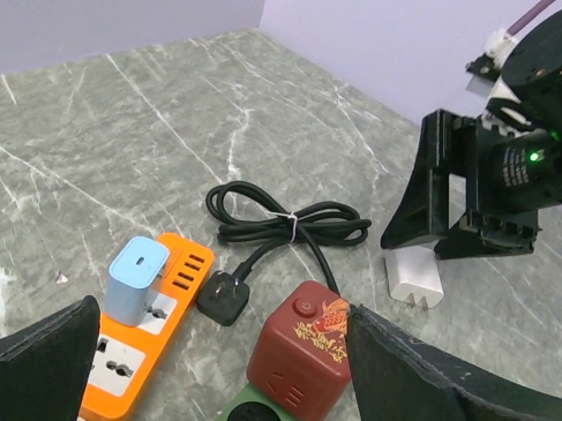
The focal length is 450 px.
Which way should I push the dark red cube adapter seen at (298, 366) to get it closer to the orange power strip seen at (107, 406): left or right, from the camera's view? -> left
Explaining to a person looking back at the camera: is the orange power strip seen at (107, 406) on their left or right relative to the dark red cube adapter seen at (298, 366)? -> right
